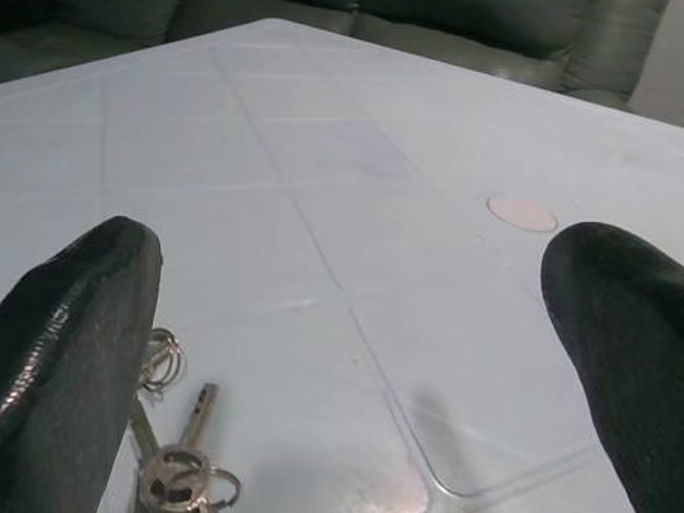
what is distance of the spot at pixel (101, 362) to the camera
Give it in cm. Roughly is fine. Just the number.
7

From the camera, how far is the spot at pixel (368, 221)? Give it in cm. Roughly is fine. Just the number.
37

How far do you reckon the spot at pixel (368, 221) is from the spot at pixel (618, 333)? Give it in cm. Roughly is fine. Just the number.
28

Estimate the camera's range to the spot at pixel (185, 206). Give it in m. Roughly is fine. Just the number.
0.34

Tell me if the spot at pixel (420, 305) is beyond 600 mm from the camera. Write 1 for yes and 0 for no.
0

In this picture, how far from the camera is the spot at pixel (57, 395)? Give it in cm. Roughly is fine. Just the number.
6

